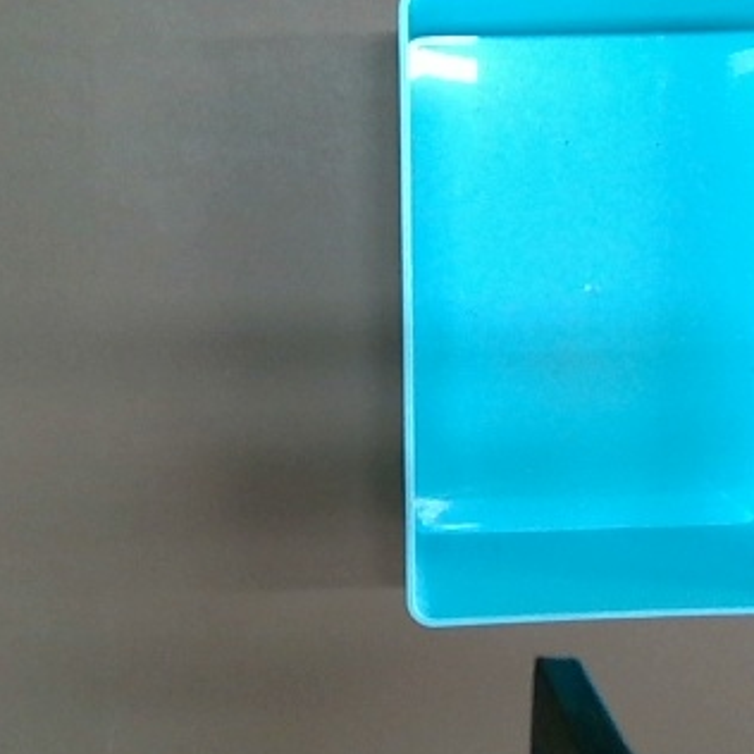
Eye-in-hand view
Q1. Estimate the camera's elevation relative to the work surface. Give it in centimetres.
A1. 54.3

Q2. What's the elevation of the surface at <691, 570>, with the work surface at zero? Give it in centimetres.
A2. 5.7

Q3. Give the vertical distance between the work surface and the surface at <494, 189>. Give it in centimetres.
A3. 0.0

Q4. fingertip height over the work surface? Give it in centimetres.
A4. 39.1

